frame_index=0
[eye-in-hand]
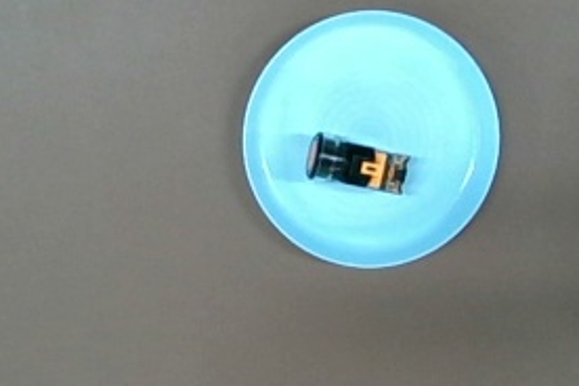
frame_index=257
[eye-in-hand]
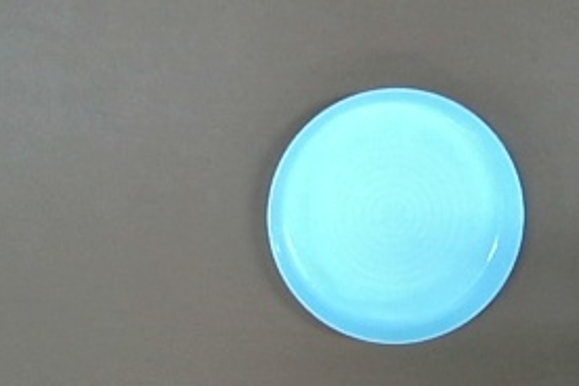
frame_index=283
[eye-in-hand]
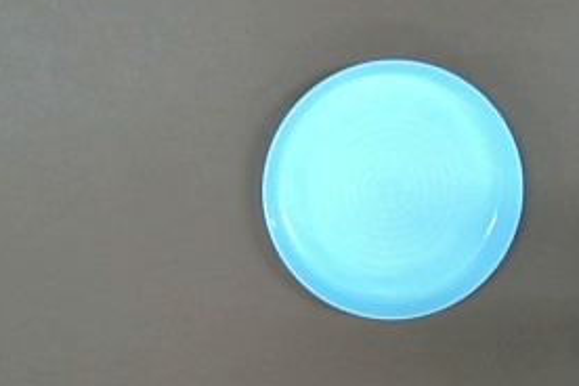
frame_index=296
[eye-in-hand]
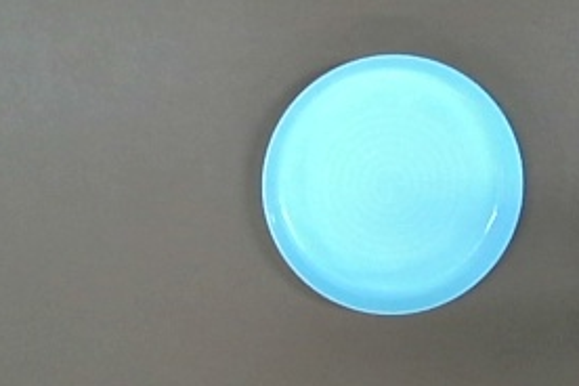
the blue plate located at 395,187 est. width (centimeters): 18.7
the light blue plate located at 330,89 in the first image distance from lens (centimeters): 59.7
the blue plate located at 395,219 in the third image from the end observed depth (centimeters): 60.4
